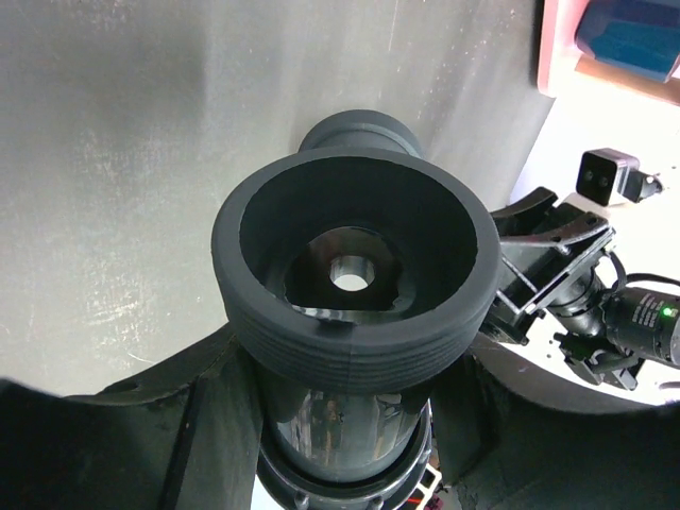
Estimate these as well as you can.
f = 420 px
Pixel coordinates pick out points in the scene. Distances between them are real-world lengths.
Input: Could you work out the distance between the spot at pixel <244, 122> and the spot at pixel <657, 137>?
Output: Straight line: 71.3 cm.
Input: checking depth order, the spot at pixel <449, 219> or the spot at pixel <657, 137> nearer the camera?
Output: The spot at pixel <449, 219> is closer.
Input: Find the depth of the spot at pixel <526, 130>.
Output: Roughly 64.8 cm from the viewpoint.
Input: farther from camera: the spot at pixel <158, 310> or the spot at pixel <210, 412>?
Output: My answer is the spot at pixel <158, 310>.
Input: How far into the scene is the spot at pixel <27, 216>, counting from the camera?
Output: Estimated at 16.8 cm.
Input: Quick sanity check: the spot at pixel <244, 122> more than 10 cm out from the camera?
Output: yes
